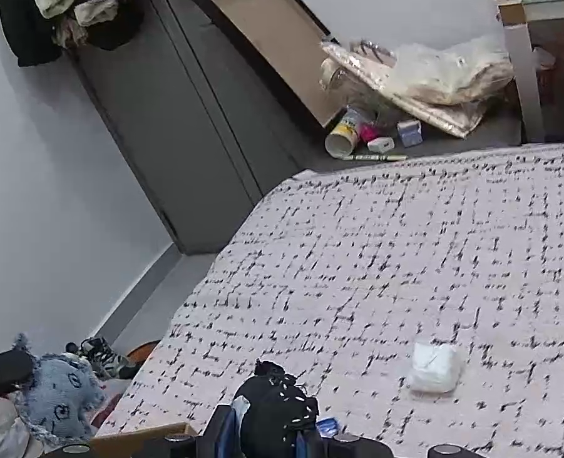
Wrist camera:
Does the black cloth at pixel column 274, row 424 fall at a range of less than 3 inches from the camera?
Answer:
No
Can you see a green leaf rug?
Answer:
No
